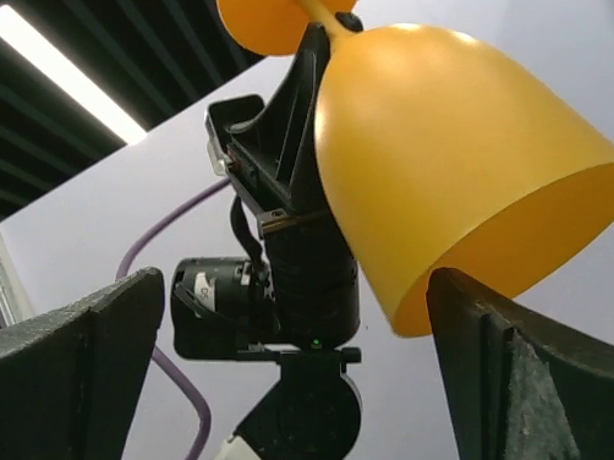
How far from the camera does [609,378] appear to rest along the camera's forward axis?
6.0 cm

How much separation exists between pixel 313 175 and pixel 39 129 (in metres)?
2.383

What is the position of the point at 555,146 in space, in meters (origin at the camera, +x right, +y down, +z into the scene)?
(0.062, -0.021, 0.116)

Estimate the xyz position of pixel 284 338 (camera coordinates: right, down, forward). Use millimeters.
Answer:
(-15, 71, 320)

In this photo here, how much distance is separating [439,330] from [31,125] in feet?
8.030

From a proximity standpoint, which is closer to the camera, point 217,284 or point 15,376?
point 15,376

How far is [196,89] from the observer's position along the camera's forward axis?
98.76 inches

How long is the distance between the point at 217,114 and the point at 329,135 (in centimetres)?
19.5

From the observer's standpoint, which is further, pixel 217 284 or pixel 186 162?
pixel 186 162

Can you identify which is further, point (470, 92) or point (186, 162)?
point (186, 162)

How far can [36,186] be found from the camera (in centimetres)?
247.4

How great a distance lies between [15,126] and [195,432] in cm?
196.1

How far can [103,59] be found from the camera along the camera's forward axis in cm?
204.9

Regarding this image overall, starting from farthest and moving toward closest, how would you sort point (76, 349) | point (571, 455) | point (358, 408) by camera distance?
1. point (358, 408)
2. point (76, 349)
3. point (571, 455)

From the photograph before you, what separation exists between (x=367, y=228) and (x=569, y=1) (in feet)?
2.318

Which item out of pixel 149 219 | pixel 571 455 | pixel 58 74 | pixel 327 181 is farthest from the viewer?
pixel 58 74

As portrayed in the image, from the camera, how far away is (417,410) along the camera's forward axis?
575 mm

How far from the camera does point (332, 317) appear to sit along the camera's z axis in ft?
0.990

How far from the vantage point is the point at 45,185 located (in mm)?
2475

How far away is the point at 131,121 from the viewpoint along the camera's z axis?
95.37 inches

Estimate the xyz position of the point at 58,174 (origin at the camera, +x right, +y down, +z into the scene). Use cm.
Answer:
(-130.5, -29.3, 254.9)

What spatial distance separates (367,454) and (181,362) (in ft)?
0.883

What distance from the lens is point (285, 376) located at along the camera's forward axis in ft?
0.935
